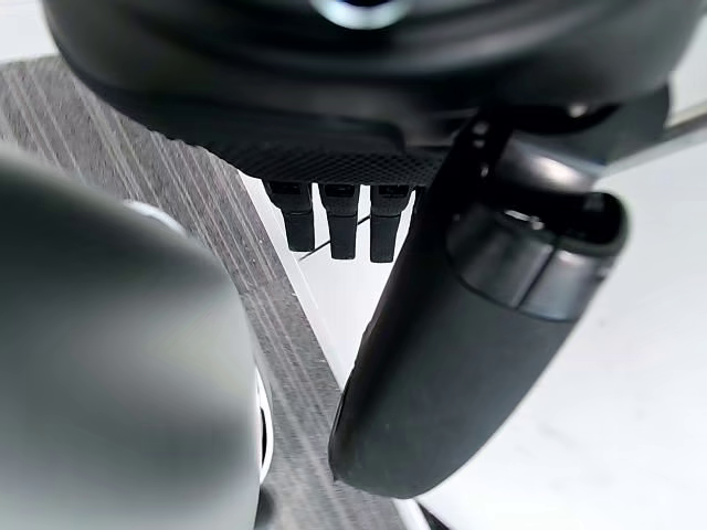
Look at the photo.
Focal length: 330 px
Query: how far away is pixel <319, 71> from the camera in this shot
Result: ~4.4 centimetres
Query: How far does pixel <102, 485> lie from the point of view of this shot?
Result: ~10.7 centimetres
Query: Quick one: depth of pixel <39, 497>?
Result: ~6.6 centimetres
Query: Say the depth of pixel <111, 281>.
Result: ~11.6 centimetres
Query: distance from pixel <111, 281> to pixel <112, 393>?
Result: ~4.6 centimetres
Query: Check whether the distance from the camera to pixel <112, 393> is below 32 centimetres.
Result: yes
